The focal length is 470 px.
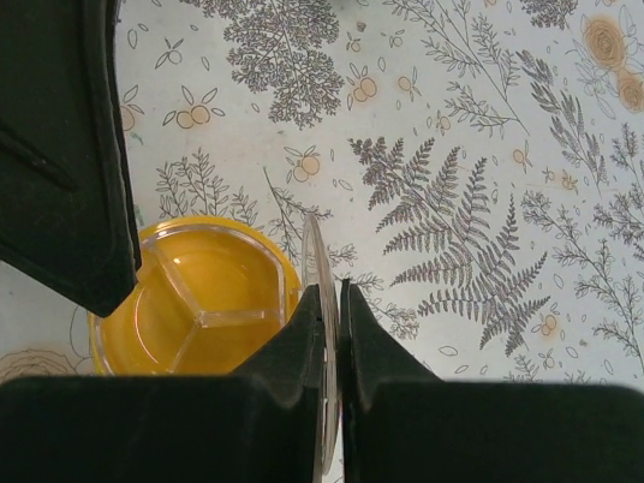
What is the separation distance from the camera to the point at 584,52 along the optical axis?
32.5 cm

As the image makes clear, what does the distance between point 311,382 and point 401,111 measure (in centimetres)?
22.4

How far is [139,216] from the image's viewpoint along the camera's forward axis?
222 millimetres

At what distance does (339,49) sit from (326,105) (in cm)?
3.5

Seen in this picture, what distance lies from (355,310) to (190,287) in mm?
81

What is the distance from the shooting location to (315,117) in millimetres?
255

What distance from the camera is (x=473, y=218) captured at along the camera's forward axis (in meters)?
0.279

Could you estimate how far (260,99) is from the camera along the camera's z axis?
24.6 cm

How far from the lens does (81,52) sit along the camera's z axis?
0.347 feet

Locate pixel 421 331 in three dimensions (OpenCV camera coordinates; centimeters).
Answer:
(5.5, 4.9, 25.9)

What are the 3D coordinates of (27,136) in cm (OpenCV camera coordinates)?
(-6.7, -2.4, 10.8)

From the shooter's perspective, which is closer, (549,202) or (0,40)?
(0,40)

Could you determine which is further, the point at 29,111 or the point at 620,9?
the point at 620,9

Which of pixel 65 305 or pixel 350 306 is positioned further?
pixel 65 305

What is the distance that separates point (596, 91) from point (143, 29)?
0.297m

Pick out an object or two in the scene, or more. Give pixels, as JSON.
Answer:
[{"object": "clear round lid", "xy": [316, 248]}]

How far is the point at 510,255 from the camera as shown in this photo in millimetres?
284

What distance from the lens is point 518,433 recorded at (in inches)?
1.26
